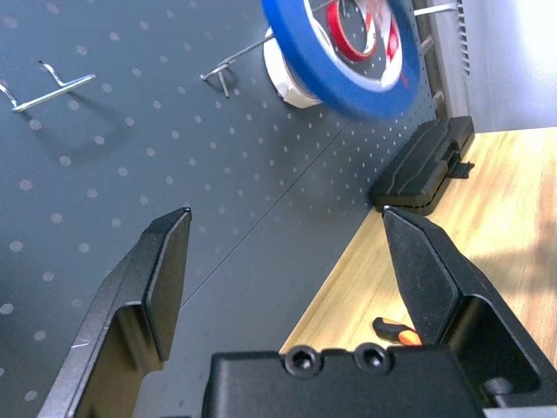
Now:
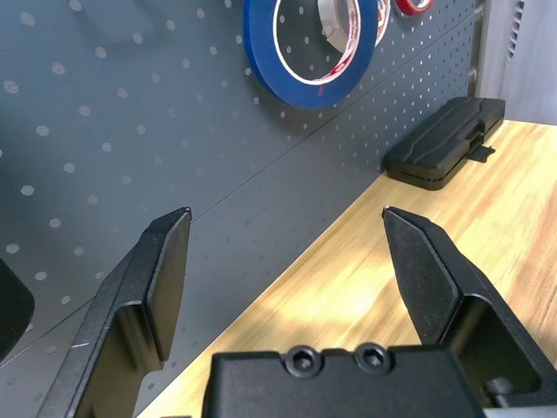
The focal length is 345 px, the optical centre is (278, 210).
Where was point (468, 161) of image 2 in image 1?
[451, 180]
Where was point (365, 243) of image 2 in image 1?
[368, 284]
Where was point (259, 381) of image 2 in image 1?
on the gripper
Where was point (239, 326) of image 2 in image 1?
hidden
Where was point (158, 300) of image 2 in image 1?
on the gripper
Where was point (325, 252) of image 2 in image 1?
[330, 300]
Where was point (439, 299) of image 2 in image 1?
on the gripper
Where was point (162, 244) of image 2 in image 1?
on the gripper
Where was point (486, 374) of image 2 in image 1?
on the gripper
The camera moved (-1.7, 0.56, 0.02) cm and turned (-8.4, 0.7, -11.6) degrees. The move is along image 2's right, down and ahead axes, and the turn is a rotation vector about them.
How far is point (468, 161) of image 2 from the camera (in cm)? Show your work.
Match in image 1: (451, 180)
Lens distortion: small
With the camera's turn undone = (451, 180) rotated by (8.4, -0.7, 11.6) degrees = (456, 165)
Shift in x = 456 - 468 = -12 px
Pixels from centre = 456 - 278 = 178 px
Depth = (focal length · move right - pixels from centre · move ahead) / shift = (345 · (-1.7) - 178 · 0.02) / (-12) = (-586.5 - 3.56) / (-12) = -590.06 / (-12) = 49.2 cm
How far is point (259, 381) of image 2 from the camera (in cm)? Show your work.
Match in image 1: it moves with the camera, so can't triangulate
Estimated depth ≈ 5.7 cm
